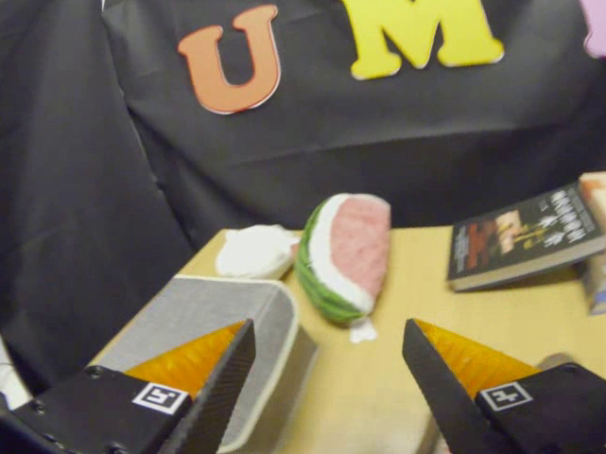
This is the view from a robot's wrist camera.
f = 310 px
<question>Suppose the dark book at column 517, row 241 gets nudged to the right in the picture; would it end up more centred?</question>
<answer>no</answer>
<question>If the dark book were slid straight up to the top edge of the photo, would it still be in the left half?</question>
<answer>no</answer>
